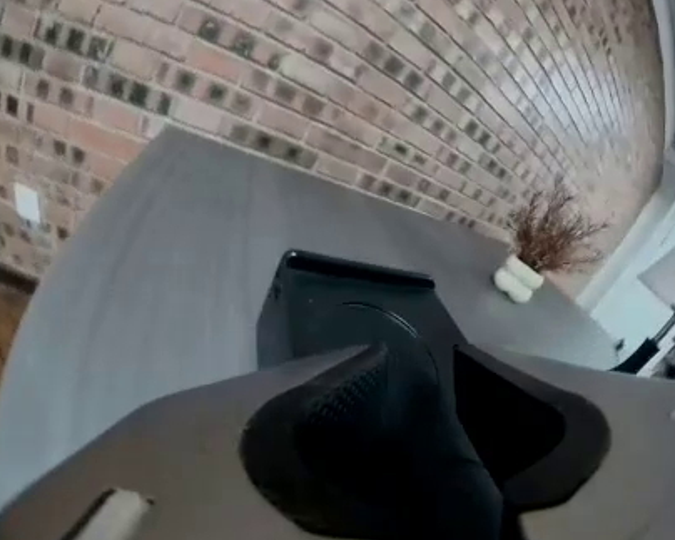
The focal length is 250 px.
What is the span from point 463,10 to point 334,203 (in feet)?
1.934

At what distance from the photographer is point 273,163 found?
1.519 ft

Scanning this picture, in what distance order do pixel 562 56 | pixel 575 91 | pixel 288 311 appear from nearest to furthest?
pixel 288 311 < pixel 562 56 < pixel 575 91

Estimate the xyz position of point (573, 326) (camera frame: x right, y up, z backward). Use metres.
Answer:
(0.585, -0.185, -0.475)

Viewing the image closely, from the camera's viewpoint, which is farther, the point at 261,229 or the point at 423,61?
the point at 423,61

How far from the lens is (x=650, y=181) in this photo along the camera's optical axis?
120.6 cm

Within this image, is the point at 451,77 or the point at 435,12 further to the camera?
the point at 451,77

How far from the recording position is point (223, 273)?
23.3 centimetres

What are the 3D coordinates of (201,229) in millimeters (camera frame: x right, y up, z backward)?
(-140, 36, -258)

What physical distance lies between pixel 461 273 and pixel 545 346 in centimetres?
21.1

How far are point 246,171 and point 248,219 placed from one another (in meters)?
0.134

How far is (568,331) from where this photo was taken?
0.439 metres

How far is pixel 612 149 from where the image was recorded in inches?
30.74

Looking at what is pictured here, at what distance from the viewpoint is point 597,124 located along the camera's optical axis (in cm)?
64.6

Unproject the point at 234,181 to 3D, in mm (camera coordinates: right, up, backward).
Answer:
(-152, 119, -354)

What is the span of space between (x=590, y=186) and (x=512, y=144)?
0.928 metres

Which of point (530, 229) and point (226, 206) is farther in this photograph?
point (530, 229)

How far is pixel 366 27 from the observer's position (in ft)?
1.294

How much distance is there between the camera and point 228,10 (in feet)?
1.127

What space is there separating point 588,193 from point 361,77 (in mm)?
1562

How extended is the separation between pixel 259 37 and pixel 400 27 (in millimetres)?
312

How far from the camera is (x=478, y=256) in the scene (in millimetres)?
593

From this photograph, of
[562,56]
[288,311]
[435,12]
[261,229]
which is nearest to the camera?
[288,311]
